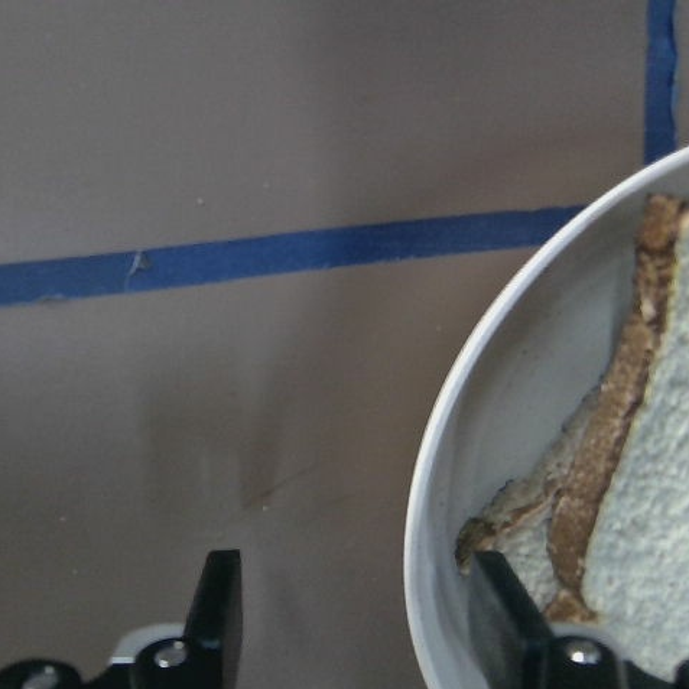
The gripper must shift which way to line up with the bread, left or right?
Answer:
Right
Homework: given the wrist camera view, must the robot's hand move up or down to point directly at the bread?
Answer:
Up
